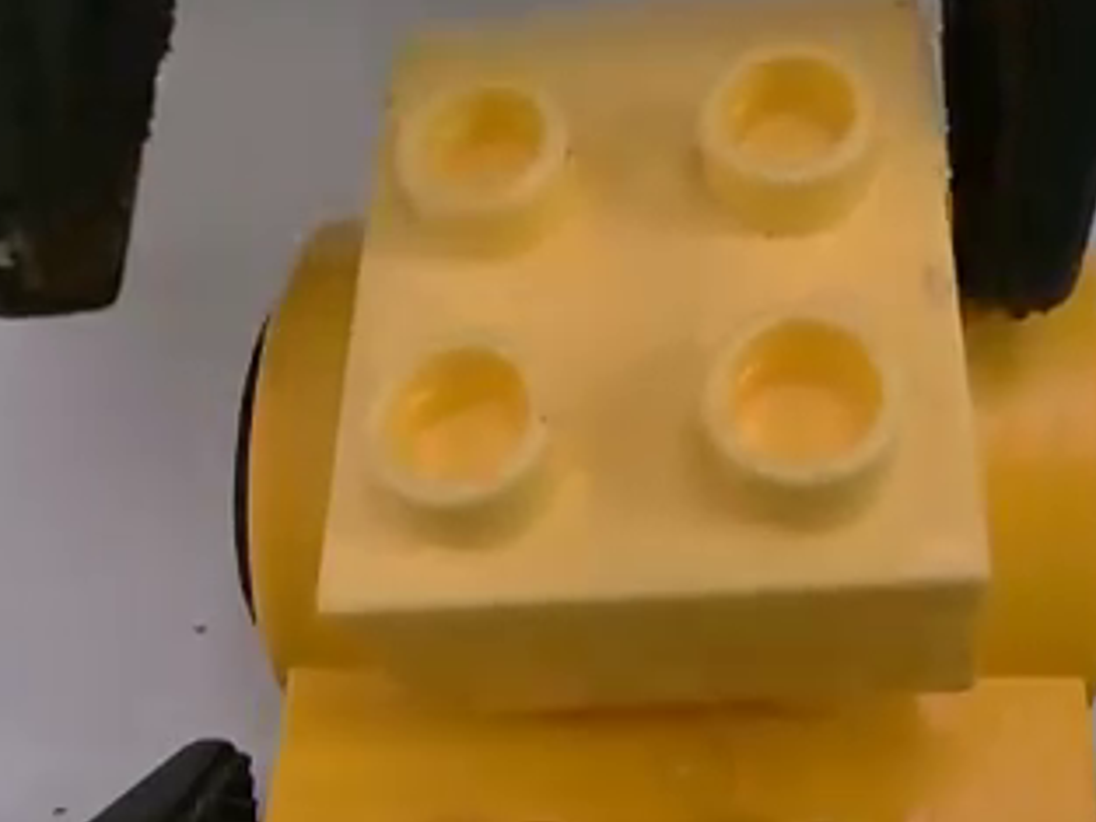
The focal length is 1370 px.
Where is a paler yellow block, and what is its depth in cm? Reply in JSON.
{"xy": [663, 358], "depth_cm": 7.0}
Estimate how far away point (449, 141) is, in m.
0.077
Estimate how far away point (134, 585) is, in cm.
11.3
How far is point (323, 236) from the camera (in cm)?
9.6
